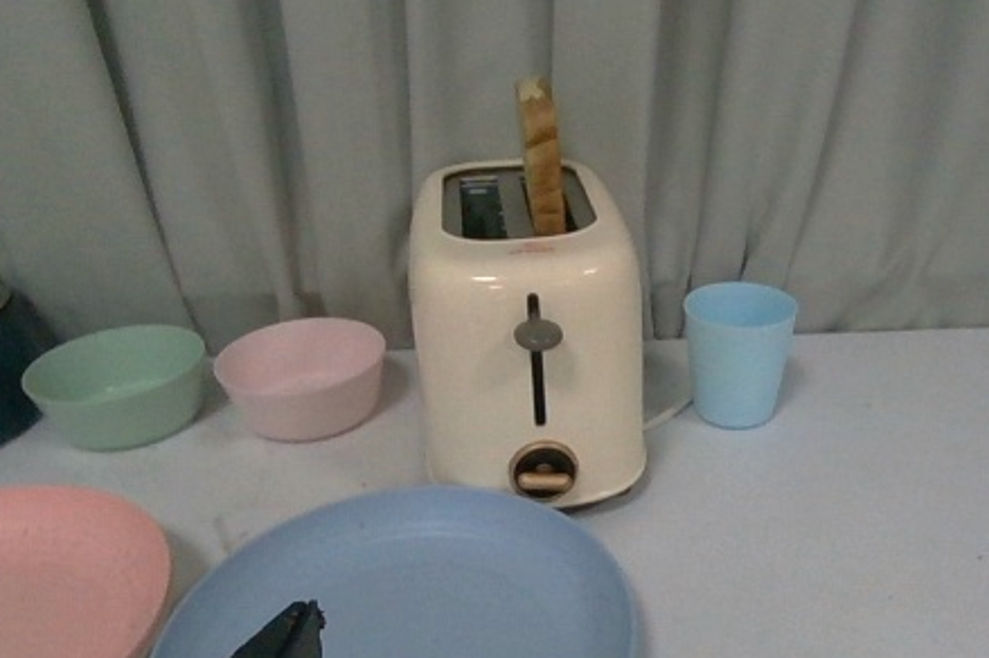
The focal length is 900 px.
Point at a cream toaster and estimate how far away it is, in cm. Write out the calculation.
Pixel: (526, 316)
Opposite edges: (416, 339), (641, 328)
Size in pixels = √((641 − 416)² + (339 − 328)²) = 225 px
Actual size ≈ 12.6 cm
Depth = focal length × actual size ÷ size in pixels = 900 × 12.6 ÷ 225 = 50.4 cm
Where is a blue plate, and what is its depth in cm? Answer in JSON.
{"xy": [480, 620], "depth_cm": 46.9}
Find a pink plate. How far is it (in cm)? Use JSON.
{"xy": [10, 602], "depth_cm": 48.2}
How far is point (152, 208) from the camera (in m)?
0.663
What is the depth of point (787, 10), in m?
0.593
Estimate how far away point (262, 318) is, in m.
0.714
